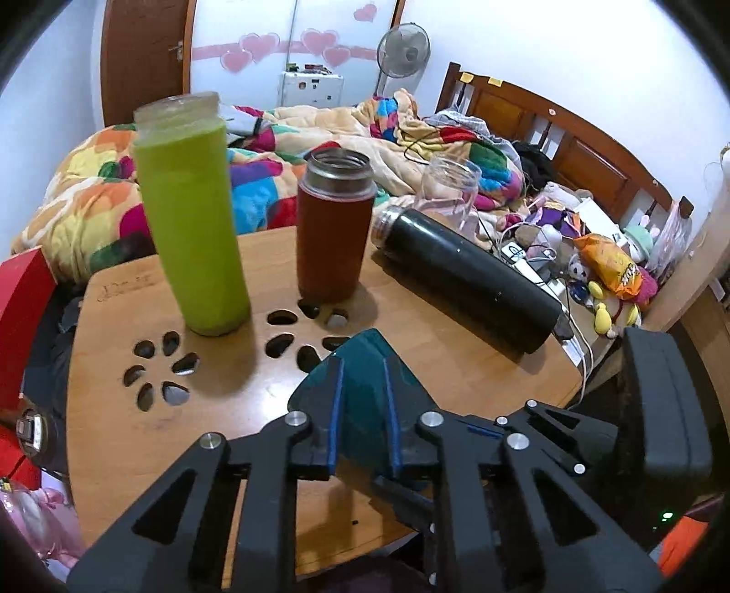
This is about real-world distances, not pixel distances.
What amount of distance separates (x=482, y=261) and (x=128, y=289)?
14.52 inches

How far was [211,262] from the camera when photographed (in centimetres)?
16.6

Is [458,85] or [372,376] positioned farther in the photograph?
[458,85]

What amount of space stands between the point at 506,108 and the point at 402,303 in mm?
1406

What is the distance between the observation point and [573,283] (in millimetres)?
702

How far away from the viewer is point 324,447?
2.86 inches

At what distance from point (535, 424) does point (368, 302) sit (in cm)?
18.2

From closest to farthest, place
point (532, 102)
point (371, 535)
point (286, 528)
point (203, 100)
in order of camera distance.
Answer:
point (286, 528) < point (203, 100) < point (371, 535) < point (532, 102)

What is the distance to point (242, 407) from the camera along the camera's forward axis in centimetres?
17.7

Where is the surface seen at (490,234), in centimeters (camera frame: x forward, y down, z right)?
(72.8, -17.2, 35.4)

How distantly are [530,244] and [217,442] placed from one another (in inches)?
34.94

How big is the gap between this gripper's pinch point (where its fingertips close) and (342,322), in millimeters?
119

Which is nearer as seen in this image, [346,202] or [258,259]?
[346,202]

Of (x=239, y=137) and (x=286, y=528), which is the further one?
(x=239, y=137)

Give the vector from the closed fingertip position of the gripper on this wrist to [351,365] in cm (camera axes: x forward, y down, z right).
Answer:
(0.4, 0.0, -0.7)

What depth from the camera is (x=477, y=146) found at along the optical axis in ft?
2.305

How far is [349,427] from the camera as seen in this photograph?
0.129 m

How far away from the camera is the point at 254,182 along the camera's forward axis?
46.1cm

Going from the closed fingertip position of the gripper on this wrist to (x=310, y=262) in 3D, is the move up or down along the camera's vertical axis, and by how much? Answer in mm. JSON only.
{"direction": "up", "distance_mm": 61}

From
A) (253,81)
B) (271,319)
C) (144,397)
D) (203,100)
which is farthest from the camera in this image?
(253,81)

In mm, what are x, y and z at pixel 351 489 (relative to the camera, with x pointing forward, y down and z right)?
(152, 128, -9)

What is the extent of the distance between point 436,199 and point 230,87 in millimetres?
2060

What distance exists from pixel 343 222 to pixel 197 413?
178mm

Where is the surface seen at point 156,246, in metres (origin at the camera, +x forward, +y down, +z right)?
(0.147, -0.032, -0.140)

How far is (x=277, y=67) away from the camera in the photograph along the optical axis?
4.756ft

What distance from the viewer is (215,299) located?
0.187 m

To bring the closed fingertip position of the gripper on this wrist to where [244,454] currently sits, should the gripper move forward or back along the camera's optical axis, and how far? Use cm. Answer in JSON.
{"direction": "back", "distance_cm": 6.2}
